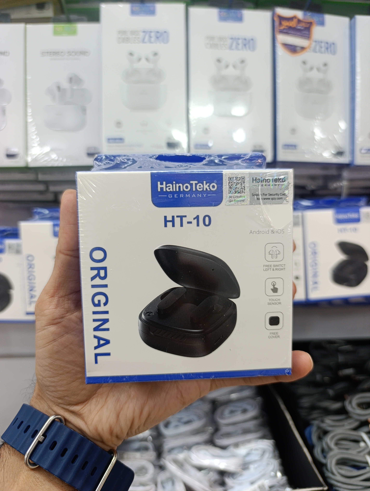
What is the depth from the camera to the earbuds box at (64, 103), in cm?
43.5
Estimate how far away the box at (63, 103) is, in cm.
43.5
